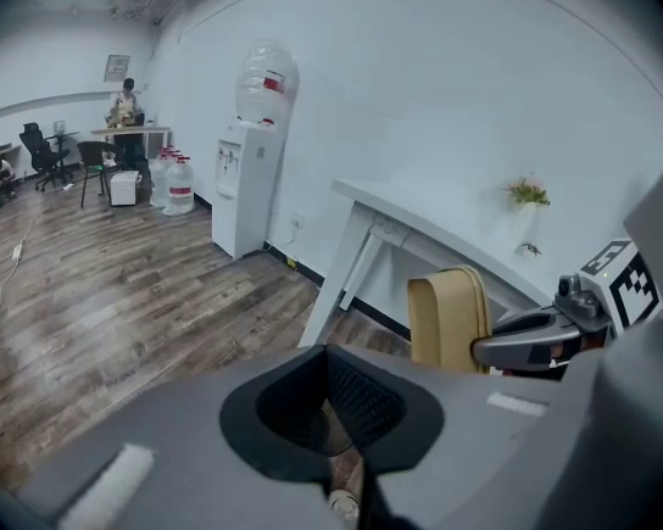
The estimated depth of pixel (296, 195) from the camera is 108 centimeters.
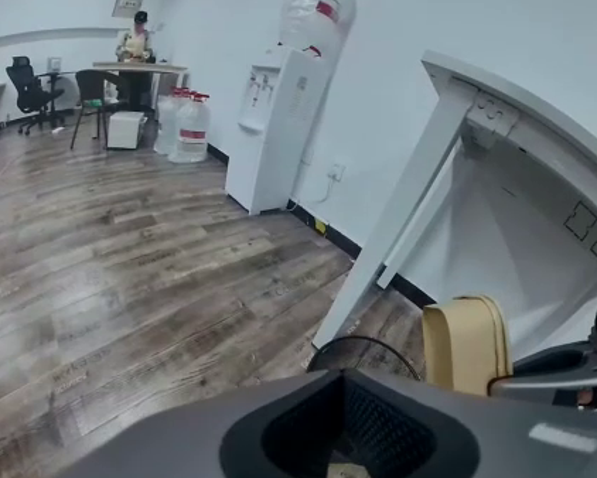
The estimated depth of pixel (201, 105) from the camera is 153 centimeters.
